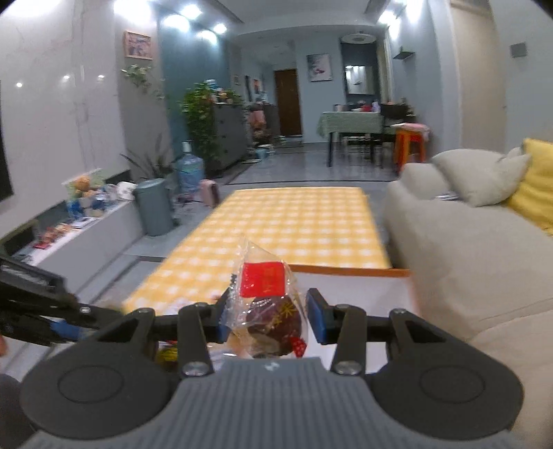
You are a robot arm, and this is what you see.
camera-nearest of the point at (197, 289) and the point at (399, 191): the point at (197, 289)
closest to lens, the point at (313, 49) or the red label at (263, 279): the red label at (263, 279)
